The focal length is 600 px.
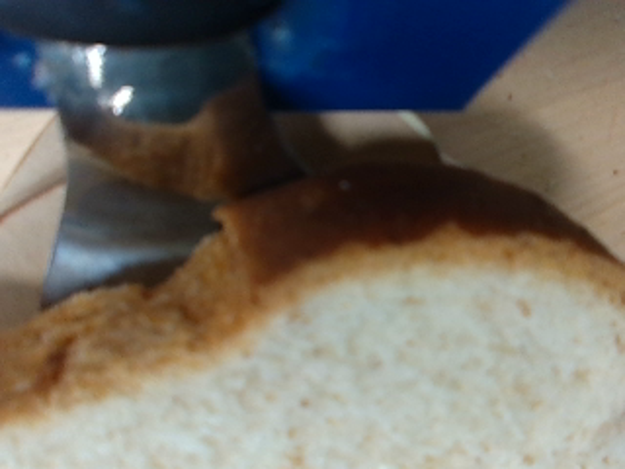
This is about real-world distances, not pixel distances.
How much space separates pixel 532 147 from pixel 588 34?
20mm

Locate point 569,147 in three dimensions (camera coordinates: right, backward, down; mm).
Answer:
(44, -108, -15)

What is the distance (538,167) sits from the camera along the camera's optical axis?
109mm

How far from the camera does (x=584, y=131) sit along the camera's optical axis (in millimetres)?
107

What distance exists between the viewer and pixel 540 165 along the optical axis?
109 millimetres

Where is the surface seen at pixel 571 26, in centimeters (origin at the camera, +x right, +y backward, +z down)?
(4.1, -9.9, -3.4)

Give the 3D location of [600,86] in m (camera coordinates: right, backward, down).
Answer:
(0.048, -0.104, -0.025)

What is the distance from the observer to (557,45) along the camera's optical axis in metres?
0.100

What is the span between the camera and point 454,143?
103 mm

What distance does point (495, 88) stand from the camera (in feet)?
0.336

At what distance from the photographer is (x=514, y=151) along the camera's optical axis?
107mm

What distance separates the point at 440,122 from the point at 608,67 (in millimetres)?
31

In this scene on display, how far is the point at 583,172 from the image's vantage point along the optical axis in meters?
0.110

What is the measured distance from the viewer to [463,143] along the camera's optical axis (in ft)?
0.341
